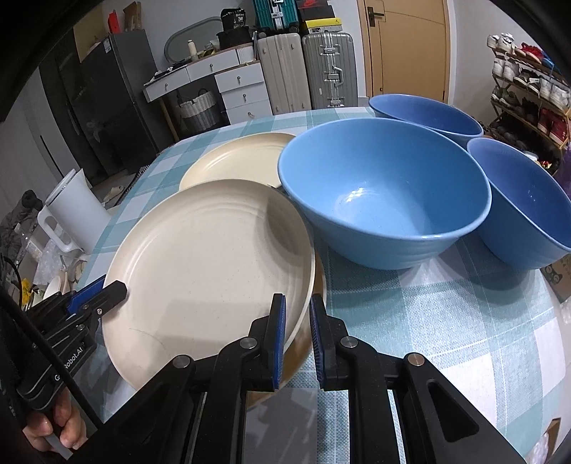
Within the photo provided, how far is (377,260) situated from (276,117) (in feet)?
1.71

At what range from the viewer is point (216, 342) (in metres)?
0.13

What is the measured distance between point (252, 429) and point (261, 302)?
108 millimetres

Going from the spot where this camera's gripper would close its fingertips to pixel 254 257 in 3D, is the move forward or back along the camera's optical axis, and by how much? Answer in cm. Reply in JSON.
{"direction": "forward", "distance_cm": 3.9}

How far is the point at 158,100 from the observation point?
1446mm

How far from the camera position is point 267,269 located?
0.16m

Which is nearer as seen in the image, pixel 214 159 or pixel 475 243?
pixel 475 243

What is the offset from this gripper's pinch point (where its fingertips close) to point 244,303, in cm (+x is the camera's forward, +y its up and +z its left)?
(1.9, -0.4, 3.8)

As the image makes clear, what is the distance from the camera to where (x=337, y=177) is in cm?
23.0

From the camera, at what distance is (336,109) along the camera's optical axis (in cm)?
50.2

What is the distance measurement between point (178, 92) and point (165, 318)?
221.6 cm

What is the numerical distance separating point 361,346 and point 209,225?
171 millimetres

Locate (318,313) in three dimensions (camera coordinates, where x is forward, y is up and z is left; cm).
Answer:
(9.4, -3.1, -1.0)

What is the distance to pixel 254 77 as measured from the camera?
1340 mm

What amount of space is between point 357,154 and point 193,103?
1.92m

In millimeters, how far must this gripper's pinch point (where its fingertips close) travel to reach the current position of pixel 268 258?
49

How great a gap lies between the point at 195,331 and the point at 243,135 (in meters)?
0.46

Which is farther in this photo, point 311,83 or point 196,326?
point 311,83

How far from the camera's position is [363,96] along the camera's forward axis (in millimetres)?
1917

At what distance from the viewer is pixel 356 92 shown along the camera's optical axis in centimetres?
144.5

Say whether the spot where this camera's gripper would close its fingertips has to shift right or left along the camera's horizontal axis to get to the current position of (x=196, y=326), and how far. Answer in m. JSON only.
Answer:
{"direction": "left", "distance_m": 0.075}

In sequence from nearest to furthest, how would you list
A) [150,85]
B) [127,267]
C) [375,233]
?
1. [375,233]
2. [127,267]
3. [150,85]

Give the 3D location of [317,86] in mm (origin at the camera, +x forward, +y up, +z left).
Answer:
(1414, 1282, -170)

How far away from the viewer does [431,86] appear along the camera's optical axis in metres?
1.66

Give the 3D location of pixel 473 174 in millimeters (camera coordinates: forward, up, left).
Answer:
(142, 65, -162)

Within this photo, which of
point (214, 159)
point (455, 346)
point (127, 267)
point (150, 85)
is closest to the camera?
point (455, 346)

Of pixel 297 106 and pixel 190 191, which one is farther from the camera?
pixel 297 106
